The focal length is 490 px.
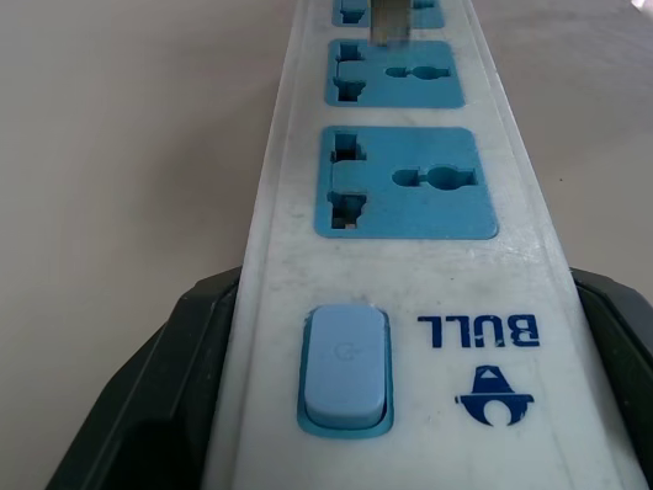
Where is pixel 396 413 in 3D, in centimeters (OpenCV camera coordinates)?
(0.9, 2.3, 6.5)

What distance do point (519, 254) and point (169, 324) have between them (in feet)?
0.188

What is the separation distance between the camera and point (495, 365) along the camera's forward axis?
0.224 ft

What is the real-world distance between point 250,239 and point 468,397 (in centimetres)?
4.5

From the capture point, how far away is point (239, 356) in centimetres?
7.0

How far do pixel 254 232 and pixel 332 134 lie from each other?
31 mm

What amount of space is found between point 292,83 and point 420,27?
0.152 feet

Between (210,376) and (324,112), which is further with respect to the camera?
(324,112)

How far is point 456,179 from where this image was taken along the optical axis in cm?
9.8

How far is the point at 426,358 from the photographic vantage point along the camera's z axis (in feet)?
0.227

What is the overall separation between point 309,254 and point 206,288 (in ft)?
0.060

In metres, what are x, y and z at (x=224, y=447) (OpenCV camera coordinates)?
(-0.013, 0.026, 0.063)

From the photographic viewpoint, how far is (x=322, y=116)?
11.0 cm

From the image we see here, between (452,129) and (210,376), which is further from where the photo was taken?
(452,129)

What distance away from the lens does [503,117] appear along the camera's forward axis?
0.365 ft

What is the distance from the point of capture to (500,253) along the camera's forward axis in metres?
0.081

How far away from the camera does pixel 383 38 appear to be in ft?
0.435

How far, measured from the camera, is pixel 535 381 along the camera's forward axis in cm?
6.6

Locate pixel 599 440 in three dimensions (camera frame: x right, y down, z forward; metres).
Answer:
(0.036, 0.026, 0.061)

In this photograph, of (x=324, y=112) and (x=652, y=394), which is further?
(x=324, y=112)
